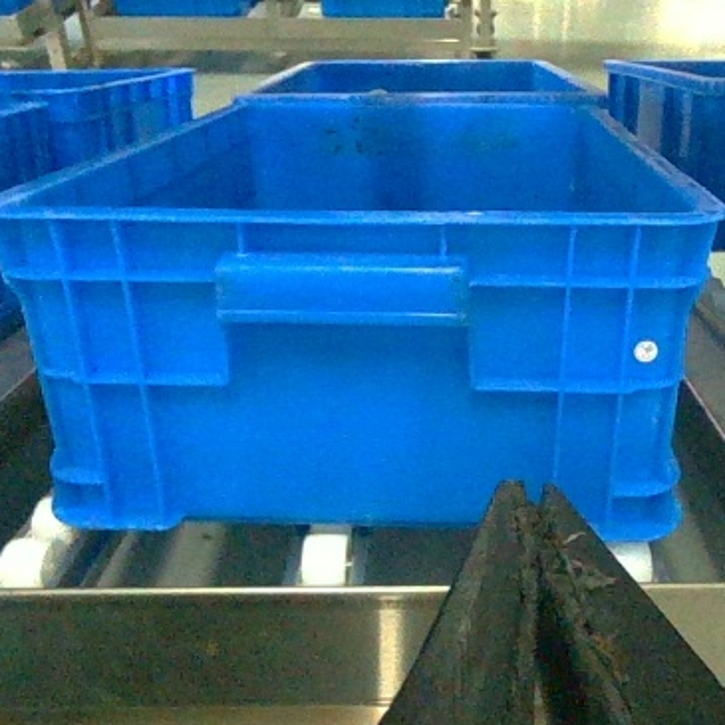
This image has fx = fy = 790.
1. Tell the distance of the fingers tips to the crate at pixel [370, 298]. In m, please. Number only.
0.228
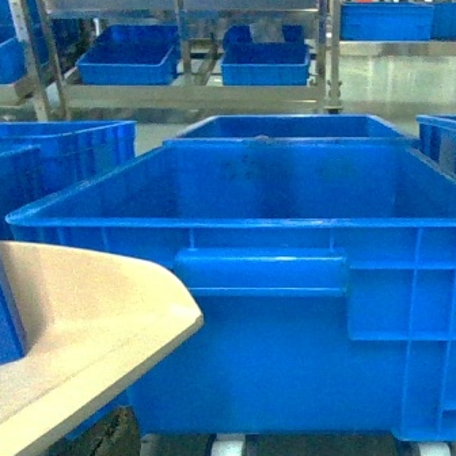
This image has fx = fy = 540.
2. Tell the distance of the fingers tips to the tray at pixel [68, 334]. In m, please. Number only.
0.251
